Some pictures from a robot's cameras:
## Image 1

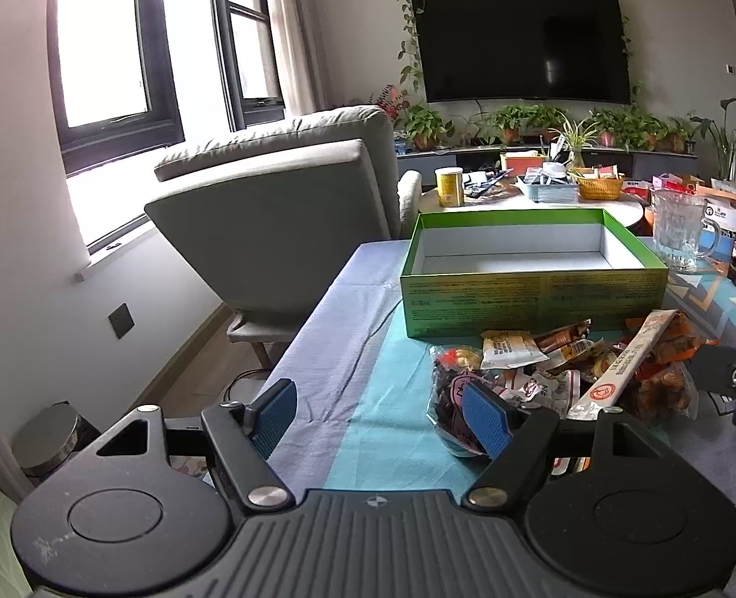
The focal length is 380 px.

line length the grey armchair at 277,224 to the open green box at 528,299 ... 614 mm
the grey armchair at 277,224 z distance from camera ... 809 mm
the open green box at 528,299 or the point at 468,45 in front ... the open green box at 528,299
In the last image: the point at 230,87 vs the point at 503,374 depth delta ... 1484 mm
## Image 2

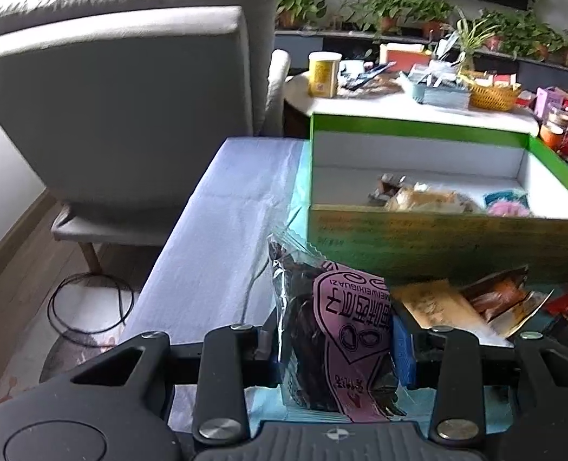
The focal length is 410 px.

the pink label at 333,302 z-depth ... 125 mm
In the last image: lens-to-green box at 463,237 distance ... 281 mm
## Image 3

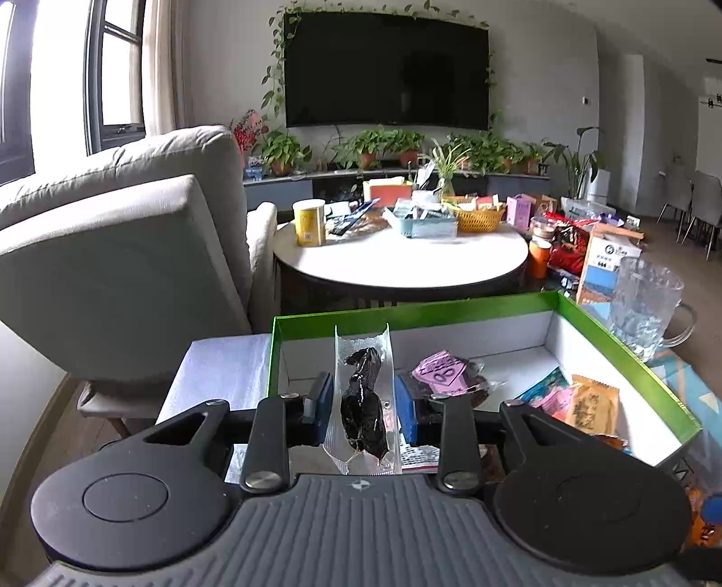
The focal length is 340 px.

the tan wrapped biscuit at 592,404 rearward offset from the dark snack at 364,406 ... 65 mm
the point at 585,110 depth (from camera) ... 2406 mm
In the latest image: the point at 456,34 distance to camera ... 1945 mm
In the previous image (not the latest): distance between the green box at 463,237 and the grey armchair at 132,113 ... 610 mm
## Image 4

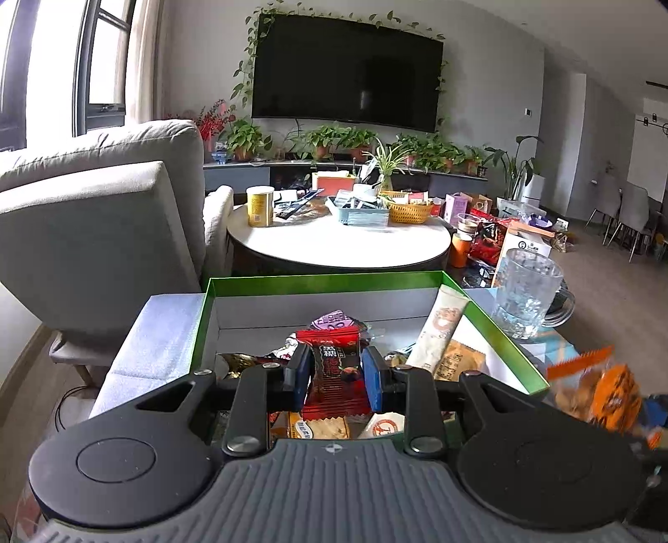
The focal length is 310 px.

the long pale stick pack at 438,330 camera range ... 256 mm
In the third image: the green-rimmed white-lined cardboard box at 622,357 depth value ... 215 mm
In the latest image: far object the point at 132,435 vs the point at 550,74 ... the point at 550,74
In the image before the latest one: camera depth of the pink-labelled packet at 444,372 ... 250 mm
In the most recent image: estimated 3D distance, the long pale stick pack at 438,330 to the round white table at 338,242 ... 636 mm
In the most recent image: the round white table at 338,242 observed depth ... 870 mm
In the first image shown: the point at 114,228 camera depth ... 1108 mm
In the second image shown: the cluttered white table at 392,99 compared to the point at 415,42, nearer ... the cluttered white table at 392,99
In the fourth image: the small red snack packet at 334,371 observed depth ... 141 mm
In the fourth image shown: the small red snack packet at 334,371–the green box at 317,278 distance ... 206 mm
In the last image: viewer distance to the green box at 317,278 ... 341 mm
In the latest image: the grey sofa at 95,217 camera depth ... 399 mm
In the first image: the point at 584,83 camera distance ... 2084 mm
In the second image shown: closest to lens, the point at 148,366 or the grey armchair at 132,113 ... the point at 148,366
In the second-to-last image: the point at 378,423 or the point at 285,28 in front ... the point at 378,423
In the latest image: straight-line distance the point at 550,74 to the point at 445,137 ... 2069 mm
